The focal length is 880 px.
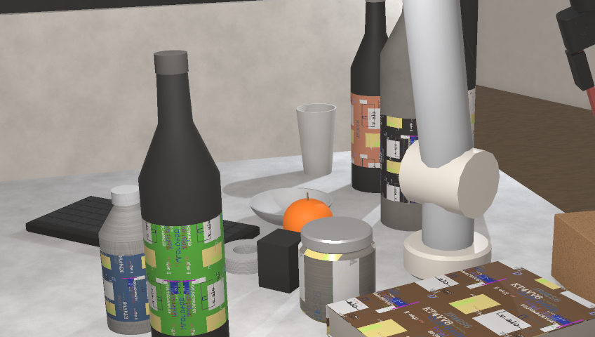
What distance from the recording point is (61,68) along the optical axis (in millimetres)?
1479

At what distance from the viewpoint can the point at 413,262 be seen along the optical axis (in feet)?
3.370

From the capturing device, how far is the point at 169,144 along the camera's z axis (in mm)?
789

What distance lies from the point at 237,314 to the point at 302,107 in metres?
0.551

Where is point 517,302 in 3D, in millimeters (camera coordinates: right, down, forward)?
(222, 135, 887)

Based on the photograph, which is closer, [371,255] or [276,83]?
[371,255]

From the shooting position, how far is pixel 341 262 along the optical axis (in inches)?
35.45

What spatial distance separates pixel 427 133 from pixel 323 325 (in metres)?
0.242

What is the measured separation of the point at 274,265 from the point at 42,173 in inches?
26.41

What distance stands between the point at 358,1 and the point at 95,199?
58.7cm

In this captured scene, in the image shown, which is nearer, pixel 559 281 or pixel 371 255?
pixel 371 255

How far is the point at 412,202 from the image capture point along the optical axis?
1168mm

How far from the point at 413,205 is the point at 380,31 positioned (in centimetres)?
27.9

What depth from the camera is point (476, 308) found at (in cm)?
87.6

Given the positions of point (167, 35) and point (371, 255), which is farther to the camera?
point (167, 35)

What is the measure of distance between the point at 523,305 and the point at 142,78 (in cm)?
85.3

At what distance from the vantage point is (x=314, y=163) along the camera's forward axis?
4.660ft

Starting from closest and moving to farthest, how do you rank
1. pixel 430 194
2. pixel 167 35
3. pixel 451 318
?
pixel 451 318 < pixel 430 194 < pixel 167 35

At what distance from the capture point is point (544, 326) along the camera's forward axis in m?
0.836

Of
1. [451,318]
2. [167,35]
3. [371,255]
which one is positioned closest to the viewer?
[451,318]

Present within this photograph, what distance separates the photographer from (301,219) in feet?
3.627

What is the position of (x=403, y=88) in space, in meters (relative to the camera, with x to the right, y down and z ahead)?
(0.136, -0.102, 1.127)

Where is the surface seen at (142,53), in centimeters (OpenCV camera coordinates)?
(-26.5, -19.7, 149.9)
